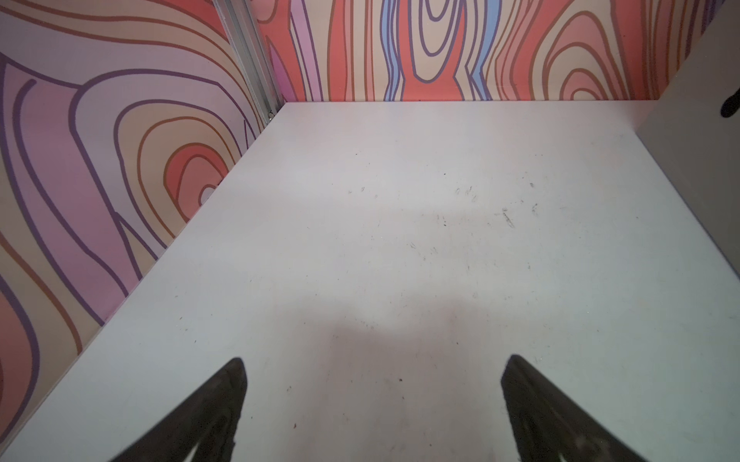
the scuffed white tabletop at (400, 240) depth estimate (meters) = 0.224
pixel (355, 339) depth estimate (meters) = 0.175
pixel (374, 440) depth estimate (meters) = 0.141
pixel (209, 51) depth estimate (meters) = 0.347
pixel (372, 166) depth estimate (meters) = 0.295
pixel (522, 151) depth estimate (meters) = 0.282
